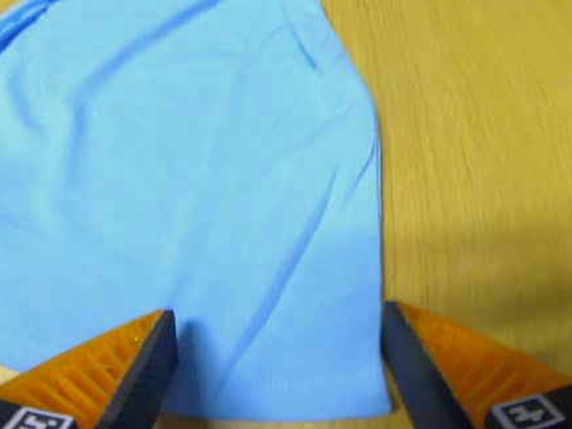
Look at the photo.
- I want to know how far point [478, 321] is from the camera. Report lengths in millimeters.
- 162 mm
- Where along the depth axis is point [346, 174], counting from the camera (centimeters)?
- 20.1 cm
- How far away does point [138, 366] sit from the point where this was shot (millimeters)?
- 112 mm
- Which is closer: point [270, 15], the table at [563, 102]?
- the table at [563, 102]
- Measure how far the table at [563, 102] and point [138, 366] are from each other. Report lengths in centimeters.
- 28.7 cm
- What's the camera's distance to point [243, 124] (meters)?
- 0.229 m
